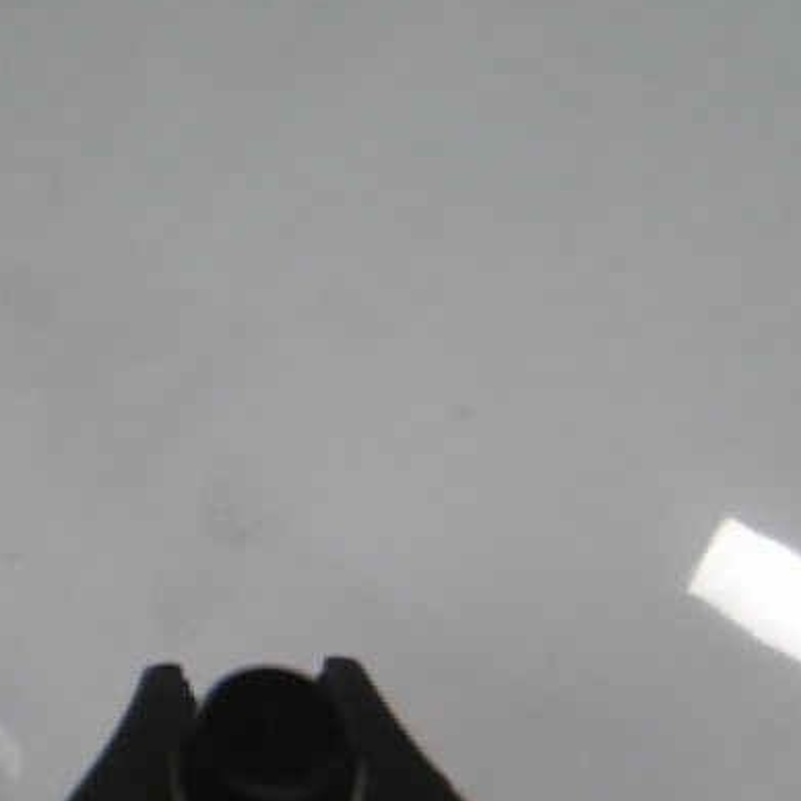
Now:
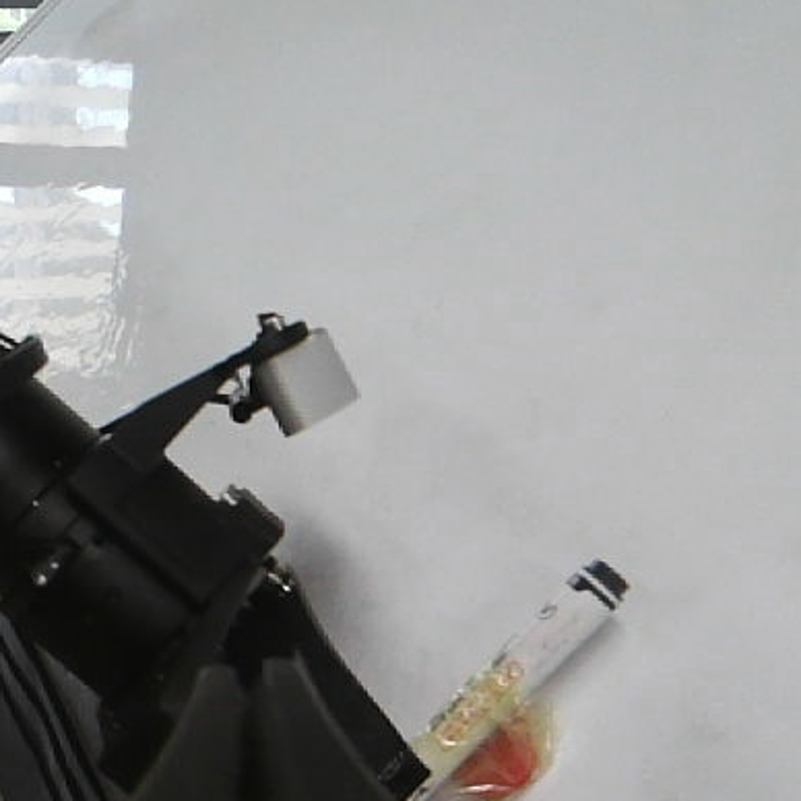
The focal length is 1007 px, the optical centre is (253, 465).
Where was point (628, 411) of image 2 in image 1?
[146, 159]
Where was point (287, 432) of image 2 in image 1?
moved
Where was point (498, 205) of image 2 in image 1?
out of view
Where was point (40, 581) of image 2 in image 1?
moved
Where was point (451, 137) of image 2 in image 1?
out of view
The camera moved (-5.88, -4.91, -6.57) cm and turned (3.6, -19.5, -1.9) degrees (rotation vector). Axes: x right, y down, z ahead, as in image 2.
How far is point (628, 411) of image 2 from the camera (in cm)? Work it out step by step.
Match in image 1: (146, 159)
Lens distortion: small
Without the rotation = (146, 159) rotated by (-3.6, 19.5, 1.9) degrees = (502, 223)
Disparity in y = 223 − 411 = -188 px
Pixels from centre = 223 − 465 = -242 px
Depth = (focal length × move down − pixels from centre × move ahead) / disparity = (1007 × (-4.91) − (-242) × (-6.57)) / (-188) = (-4944.37 − 1589.94) / (-188) = -6534.31 / (-188) = 34.8 cm
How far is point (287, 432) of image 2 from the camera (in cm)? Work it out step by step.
Match in image 1: it moved, so can't triangulate
Depth ≈ 26.4 cm
